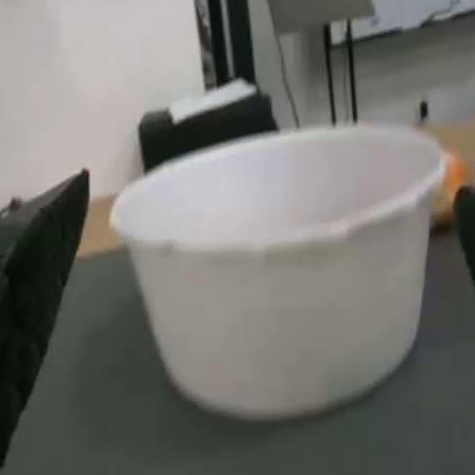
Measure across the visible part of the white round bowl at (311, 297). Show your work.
Physical span ≈ 20.8 cm
Edges: (261, 137), (344, 400)
Span in the image = sqrt((344 - 261)^2 + (400 - 137)^2) = 276 px
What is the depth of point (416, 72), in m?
3.075
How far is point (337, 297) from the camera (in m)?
0.246
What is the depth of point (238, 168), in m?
0.429
